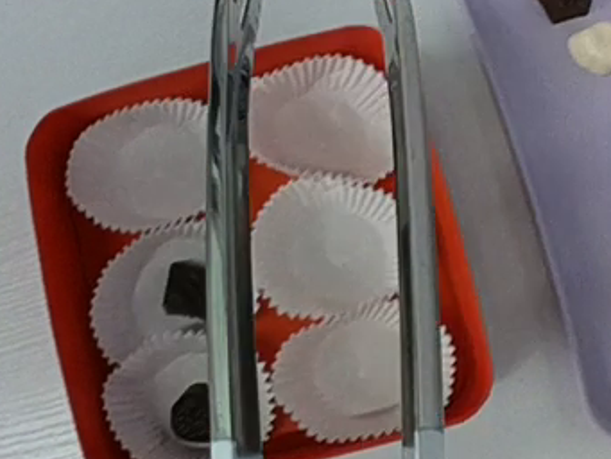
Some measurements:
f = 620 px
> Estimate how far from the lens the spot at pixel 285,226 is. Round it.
around 0.30 meters
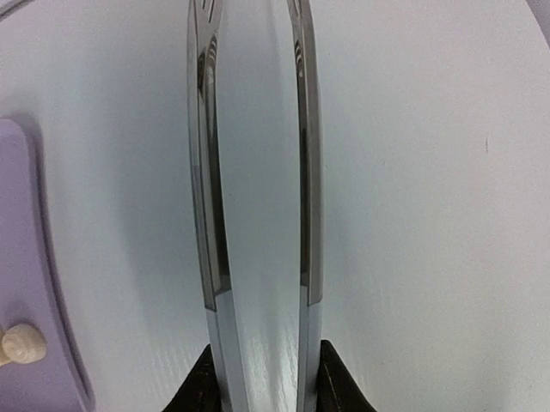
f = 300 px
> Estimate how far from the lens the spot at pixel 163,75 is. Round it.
around 0.14 meters
